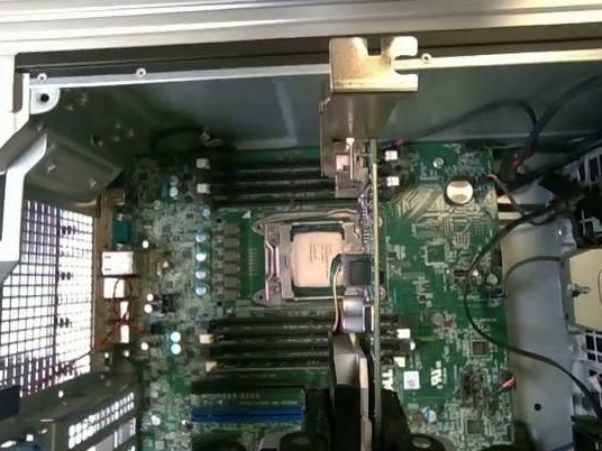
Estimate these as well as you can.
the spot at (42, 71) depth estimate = 22.0 centimeters.
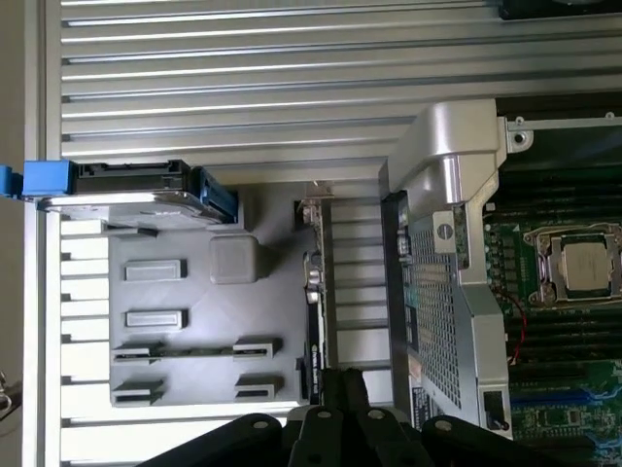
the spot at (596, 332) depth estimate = 34.4 centimeters.
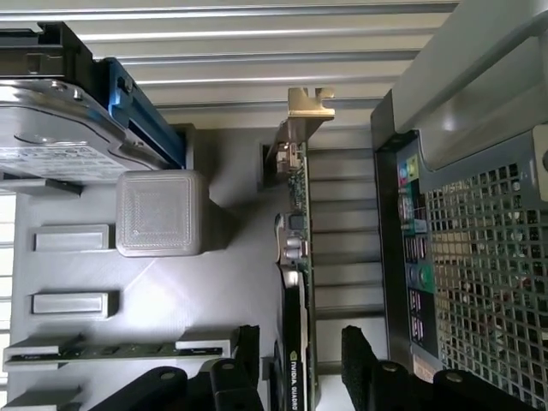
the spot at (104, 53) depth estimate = 26.9 centimeters.
